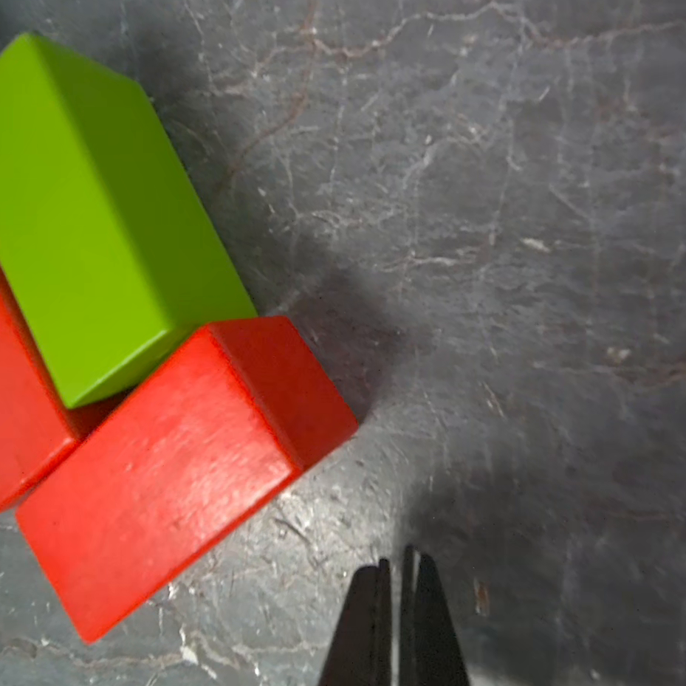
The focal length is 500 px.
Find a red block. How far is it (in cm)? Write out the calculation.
Location: (236, 416)
Endpoints: (124, 402), (229, 532)
Span in the image = sqrt((229 - 124)^2 + (532 - 402)^2) = 167 px
Actual span: about 2.9 cm
Distance = focal length * actual span / span in the image = 500 * 2.9 / 167 = 8.7 cm
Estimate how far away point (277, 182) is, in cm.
11.2
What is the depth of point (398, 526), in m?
0.108
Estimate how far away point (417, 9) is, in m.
0.102
